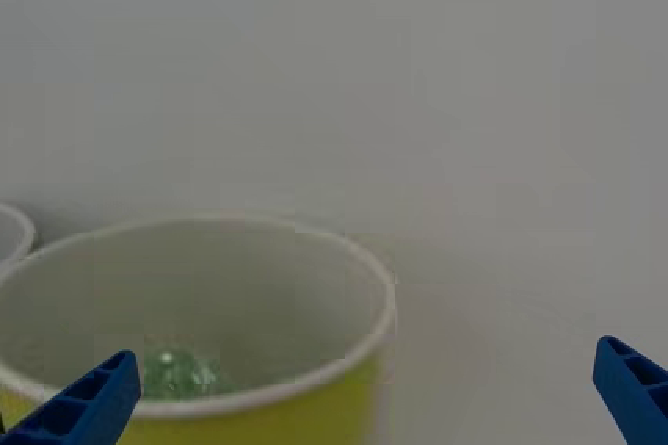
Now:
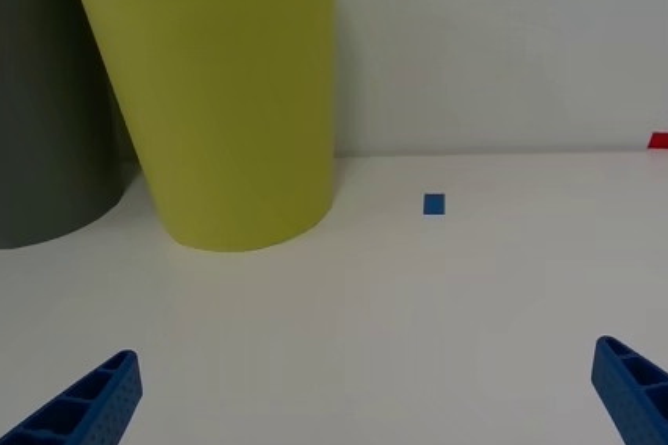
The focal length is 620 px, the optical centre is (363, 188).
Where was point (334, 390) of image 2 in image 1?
out of view
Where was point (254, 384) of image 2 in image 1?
out of view
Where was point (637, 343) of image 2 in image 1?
out of view
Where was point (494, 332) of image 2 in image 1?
out of view
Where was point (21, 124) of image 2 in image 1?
out of view
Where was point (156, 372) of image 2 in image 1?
out of view
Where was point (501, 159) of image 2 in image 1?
out of view
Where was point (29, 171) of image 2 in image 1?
out of view
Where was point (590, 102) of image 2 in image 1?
out of view
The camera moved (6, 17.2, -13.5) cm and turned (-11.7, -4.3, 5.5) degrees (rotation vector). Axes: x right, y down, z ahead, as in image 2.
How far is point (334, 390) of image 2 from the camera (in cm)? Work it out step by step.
In image 1: out of view, so can't triangulate
Depth: about 36.8 cm
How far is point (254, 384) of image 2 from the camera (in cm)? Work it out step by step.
In image 1: out of view, so can't triangulate
Depth: about 37.5 cm
